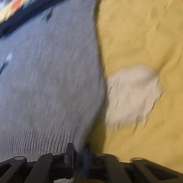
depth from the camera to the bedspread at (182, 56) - 148mm
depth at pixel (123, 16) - 223mm
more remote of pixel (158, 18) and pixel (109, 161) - pixel (158, 18)
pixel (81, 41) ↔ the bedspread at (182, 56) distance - 141mm
